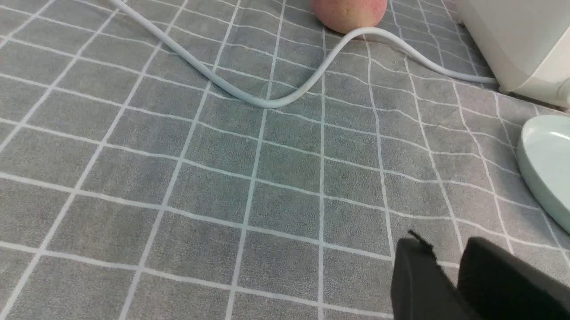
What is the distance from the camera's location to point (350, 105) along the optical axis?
339 millimetres

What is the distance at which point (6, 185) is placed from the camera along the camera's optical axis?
196 millimetres

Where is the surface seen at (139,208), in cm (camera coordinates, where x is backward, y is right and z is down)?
(-21.1, -7.8, 2.3)

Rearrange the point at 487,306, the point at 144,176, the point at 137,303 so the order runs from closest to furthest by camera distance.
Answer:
1. the point at 487,306
2. the point at 137,303
3. the point at 144,176

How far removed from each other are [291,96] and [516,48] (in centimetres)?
25.8

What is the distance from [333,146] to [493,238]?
0.126 meters

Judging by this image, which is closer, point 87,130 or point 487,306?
point 487,306

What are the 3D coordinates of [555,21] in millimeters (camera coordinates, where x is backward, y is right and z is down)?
(-374, 249, -134)

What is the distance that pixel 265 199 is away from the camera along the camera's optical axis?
0.240 metres

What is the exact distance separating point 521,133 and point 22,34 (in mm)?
398

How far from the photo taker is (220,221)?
220 mm

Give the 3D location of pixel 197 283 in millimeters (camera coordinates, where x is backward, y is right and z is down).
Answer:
(-193, -43, 57)

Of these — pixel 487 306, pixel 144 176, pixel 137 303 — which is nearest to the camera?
pixel 487 306

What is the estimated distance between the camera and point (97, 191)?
0.211m

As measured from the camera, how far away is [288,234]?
0.746 ft

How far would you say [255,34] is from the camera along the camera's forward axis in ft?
1.217

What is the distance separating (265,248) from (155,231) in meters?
0.057

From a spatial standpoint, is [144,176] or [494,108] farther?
[494,108]

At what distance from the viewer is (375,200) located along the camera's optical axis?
0.272m

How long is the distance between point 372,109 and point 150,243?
0.220 meters

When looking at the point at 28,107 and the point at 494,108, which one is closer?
the point at 28,107

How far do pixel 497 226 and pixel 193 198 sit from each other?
0.690ft

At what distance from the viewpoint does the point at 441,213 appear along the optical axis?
0.281 meters
